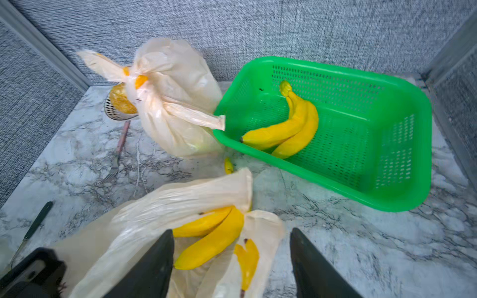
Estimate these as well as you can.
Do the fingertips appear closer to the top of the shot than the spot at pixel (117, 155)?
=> No.
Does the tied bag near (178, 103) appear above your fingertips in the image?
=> Yes.
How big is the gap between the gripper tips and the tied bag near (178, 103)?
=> Estimated at 249 millimetres.
